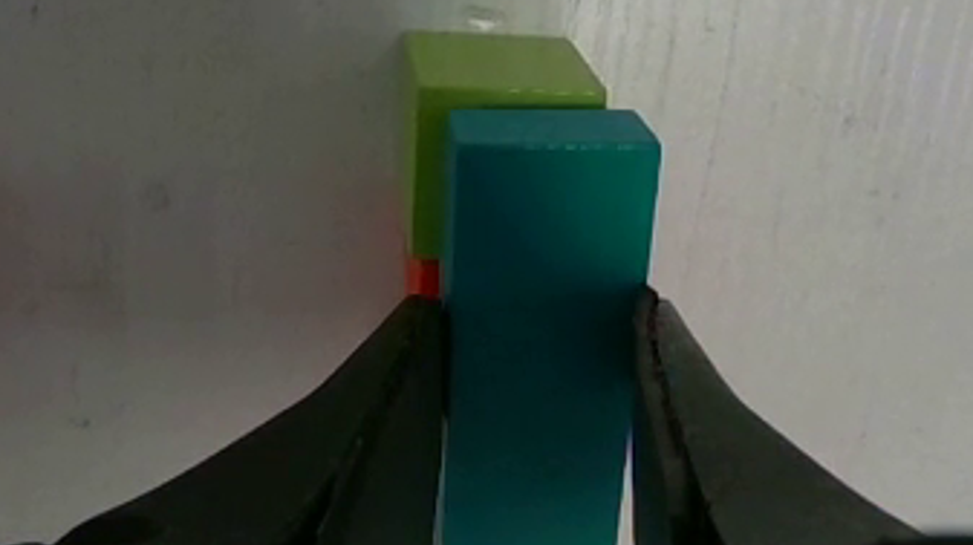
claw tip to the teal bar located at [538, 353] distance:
6 millimetres
